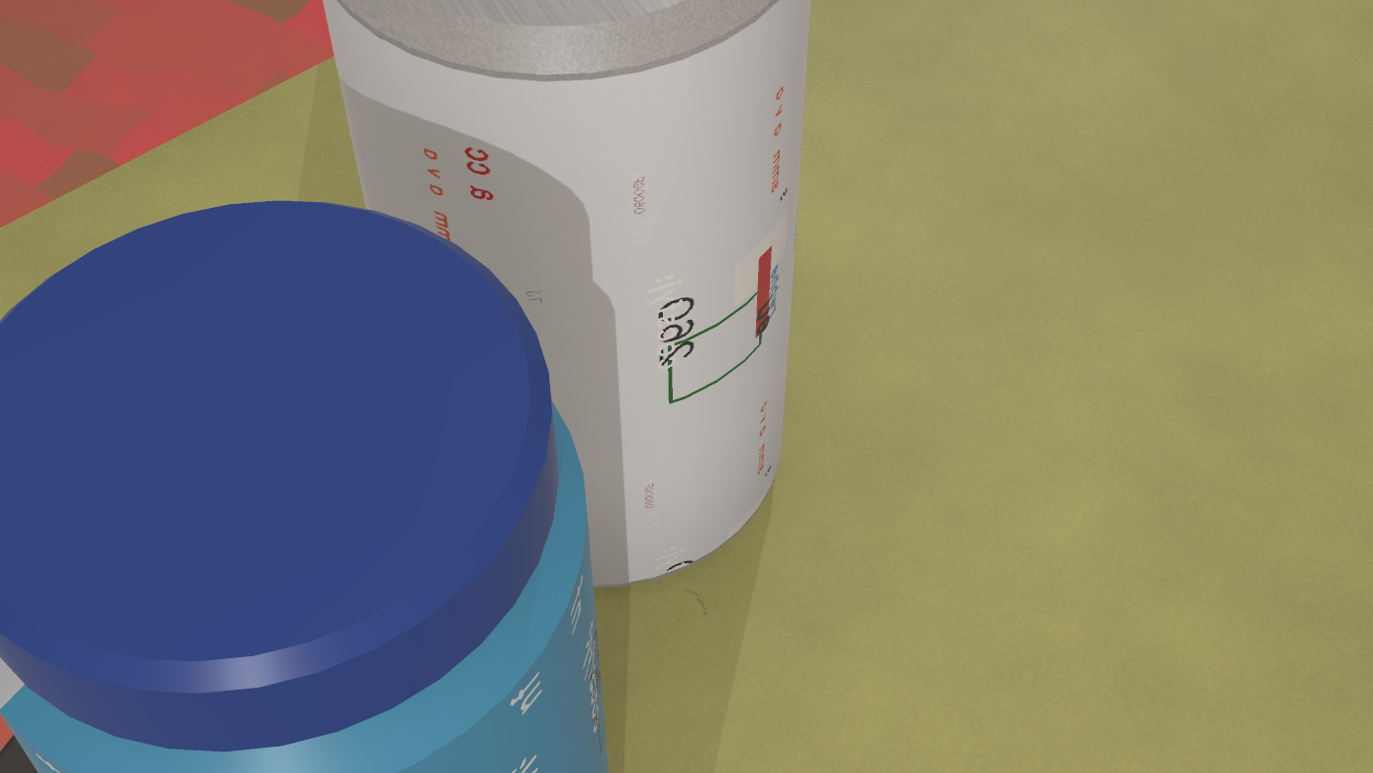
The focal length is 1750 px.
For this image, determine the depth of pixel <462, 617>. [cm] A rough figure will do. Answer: 16 centimetres
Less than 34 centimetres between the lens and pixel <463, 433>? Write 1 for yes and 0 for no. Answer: 1
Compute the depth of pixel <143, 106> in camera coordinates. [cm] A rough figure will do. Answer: 169 centimetres
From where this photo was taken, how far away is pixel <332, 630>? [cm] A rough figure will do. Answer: 15 centimetres
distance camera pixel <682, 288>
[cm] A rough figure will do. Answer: 24 centimetres
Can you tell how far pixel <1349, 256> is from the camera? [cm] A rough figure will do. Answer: 35 centimetres
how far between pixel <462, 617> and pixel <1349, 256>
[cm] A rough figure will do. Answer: 25 centimetres
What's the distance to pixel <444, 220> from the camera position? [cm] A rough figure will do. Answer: 23 centimetres
